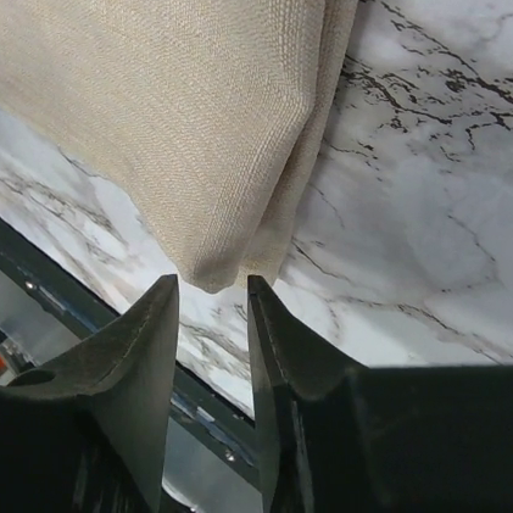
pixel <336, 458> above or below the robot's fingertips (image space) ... below
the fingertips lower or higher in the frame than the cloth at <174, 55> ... lower
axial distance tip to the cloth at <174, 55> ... 3.9 cm
